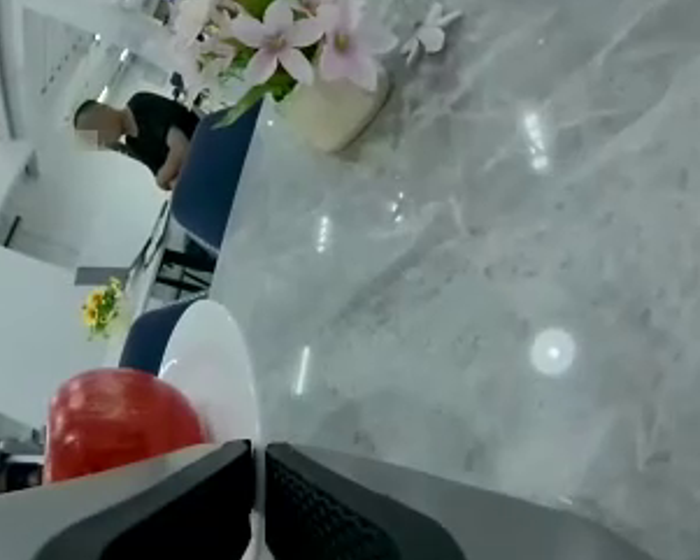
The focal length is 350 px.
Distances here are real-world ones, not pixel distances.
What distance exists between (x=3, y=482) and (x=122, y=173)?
5235 mm

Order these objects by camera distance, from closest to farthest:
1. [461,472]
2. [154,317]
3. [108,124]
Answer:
[461,472], [154,317], [108,124]

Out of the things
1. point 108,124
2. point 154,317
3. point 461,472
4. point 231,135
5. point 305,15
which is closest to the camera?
point 461,472

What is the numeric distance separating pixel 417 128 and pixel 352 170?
78 millimetres

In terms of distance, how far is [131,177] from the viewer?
422.6 centimetres

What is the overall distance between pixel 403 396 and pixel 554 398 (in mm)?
86

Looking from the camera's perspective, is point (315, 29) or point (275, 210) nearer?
point (315, 29)

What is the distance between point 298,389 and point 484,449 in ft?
0.533

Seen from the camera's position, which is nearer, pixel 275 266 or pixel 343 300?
pixel 343 300

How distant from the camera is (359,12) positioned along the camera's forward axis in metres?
0.234

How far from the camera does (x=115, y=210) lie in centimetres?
409.9

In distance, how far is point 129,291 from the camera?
1.136m

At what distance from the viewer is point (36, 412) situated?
164.8cm

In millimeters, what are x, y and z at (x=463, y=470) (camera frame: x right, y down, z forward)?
(59, 93, 165)

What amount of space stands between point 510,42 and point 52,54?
4771 millimetres

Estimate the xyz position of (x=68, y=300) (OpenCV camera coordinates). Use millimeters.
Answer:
(-2108, 169, 2113)

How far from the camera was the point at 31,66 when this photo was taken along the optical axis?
2.277 meters

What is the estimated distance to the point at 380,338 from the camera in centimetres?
23.9

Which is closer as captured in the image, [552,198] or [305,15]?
[552,198]

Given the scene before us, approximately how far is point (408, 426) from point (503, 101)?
0.210 meters

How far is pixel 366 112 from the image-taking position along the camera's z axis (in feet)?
1.046

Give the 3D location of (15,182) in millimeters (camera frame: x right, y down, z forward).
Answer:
(-3927, -1219, 2910)

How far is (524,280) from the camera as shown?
0.179 m
